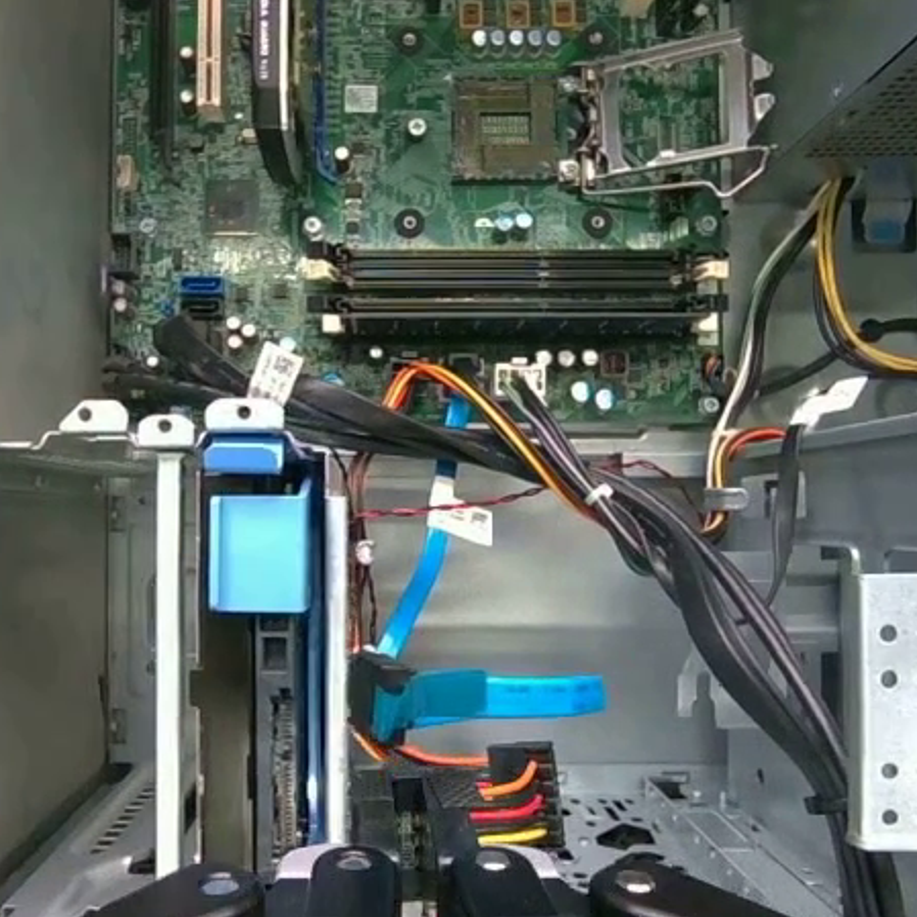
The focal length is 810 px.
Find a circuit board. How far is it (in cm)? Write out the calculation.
Location: (440, 121)
Opposite edges: (113, 212), (719, 212)
Size in pixels = 719 - 113 = 606 px
Real size ≈ 24.4 cm
Distance = focal length × real size / size in pixels = 810 × 24.4 / 606 = 32.6 cm
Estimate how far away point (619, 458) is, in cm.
32.9
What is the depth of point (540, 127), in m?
0.323
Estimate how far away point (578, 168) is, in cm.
32.2
